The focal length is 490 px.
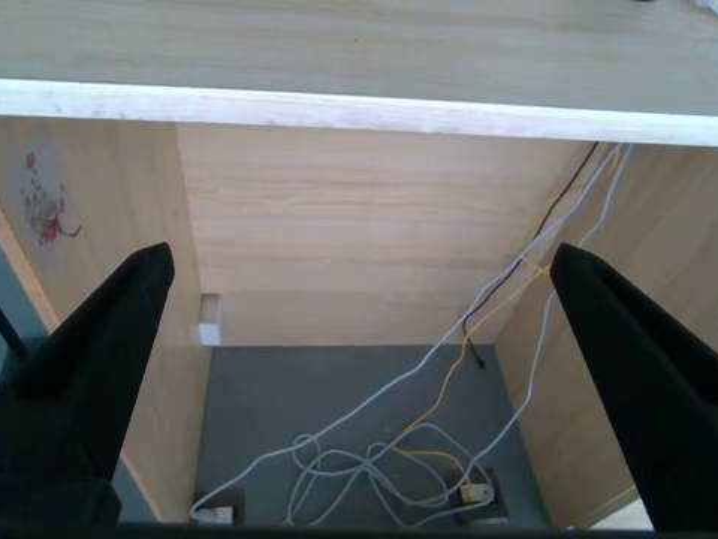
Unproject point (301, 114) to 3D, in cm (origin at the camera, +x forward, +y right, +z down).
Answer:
(22.4, -2.5, -6.9)

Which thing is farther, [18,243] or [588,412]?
[588,412]

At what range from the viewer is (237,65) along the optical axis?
0.783 feet

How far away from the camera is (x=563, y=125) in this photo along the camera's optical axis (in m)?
0.24

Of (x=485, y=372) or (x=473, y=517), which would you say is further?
(x=485, y=372)

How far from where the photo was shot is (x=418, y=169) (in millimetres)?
920

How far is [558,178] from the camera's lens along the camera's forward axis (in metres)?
0.97

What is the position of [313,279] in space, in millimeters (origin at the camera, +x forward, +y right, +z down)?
(1102, -98, 23)

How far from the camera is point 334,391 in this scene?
121.2 centimetres

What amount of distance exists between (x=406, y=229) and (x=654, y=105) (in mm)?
770

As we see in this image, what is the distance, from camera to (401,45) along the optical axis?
0.28m

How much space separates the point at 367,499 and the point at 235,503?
28.0 centimetres

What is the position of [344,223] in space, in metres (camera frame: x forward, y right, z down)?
(0.995, -0.026, -0.089)

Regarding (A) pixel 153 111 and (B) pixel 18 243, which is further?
(B) pixel 18 243

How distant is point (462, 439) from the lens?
118.2 centimetres

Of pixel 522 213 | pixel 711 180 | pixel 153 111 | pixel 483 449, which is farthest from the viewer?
pixel 483 449

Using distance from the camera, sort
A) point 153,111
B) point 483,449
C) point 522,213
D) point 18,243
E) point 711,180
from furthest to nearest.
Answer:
point 483,449
point 522,213
point 711,180
point 18,243
point 153,111

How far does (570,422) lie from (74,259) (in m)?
0.98

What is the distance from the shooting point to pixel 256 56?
0.25 metres

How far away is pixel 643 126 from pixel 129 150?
0.51 m

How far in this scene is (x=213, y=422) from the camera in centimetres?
112.1

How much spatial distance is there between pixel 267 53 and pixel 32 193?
20.3cm

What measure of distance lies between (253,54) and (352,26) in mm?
81
